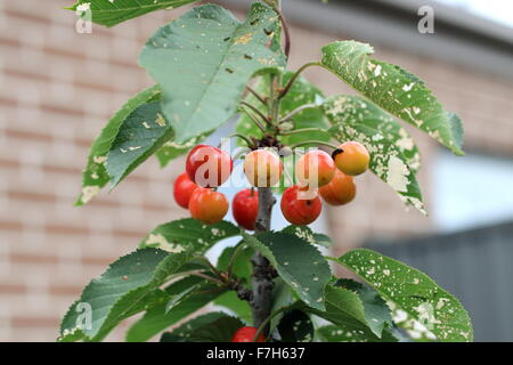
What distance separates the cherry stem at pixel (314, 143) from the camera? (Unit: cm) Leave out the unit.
61.1
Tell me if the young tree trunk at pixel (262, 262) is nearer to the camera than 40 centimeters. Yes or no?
No
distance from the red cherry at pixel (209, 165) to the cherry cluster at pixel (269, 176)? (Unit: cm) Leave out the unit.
3.3
